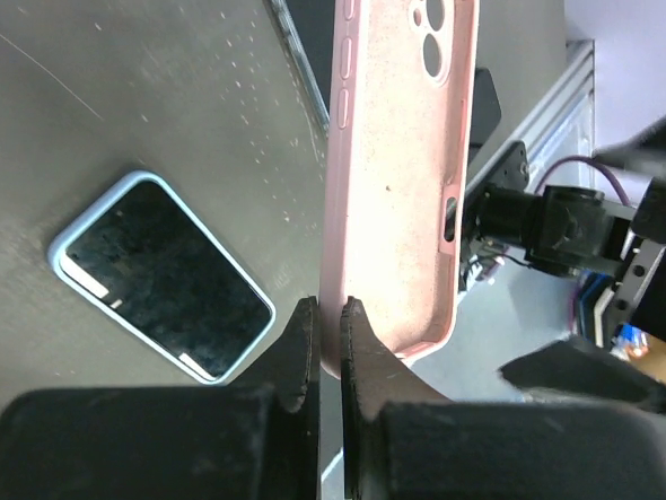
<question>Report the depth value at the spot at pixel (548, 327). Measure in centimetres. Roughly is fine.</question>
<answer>80 cm from the camera.</answer>
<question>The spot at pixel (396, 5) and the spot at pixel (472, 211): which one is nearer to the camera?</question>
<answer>It looks like the spot at pixel (396, 5) is nearer.</answer>
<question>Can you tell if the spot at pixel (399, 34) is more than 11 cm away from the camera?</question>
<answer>Yep</answer>
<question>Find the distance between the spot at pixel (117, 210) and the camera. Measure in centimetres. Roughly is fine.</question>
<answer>I'd say 24 cm.</answer>
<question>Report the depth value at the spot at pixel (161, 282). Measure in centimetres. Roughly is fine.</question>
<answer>It's about 27 cm away.</answer>
